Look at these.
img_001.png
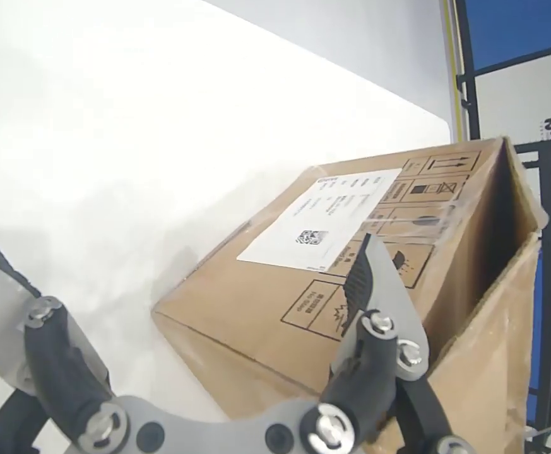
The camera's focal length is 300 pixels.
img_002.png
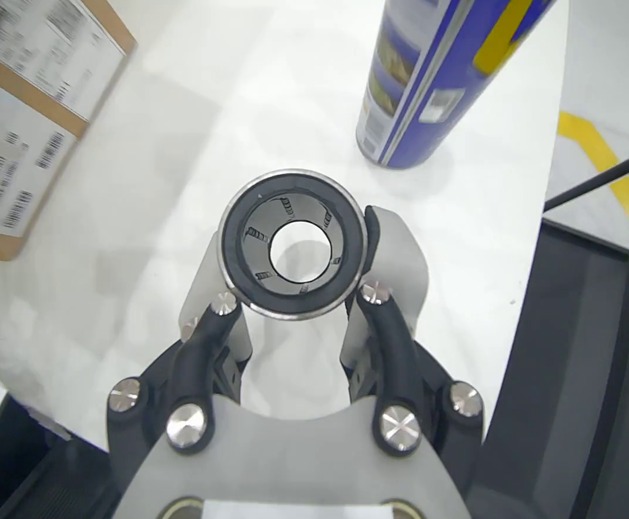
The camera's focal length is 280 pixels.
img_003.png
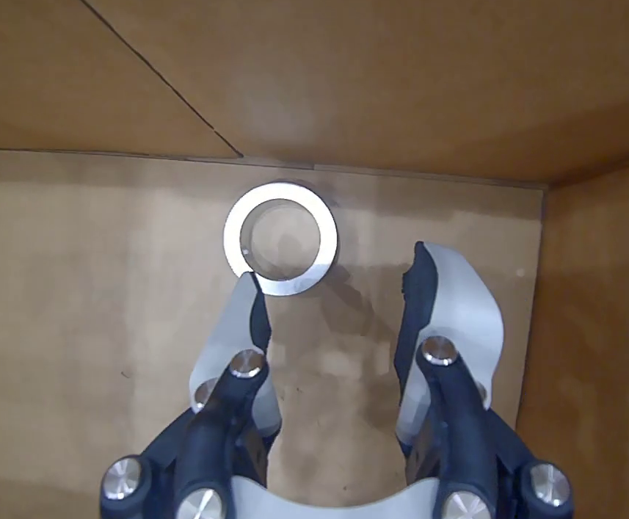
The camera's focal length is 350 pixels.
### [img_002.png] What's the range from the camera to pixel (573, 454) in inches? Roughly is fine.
26 inches

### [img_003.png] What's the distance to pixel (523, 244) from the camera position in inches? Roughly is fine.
6 inches

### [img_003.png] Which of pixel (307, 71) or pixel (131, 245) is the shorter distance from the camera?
Pixel (307, 71)

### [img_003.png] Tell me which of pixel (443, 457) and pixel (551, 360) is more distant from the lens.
Pixel (551, 360)

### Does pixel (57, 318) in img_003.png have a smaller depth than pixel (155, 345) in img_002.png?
Yes

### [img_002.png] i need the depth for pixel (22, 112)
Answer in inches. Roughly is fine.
7 inches

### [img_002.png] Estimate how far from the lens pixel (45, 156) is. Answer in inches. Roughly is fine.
8 inches

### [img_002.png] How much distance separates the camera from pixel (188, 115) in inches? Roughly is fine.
9 inches

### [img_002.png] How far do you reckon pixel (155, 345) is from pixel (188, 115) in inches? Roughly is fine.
7 inches

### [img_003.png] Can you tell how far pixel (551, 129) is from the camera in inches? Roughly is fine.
4 inches

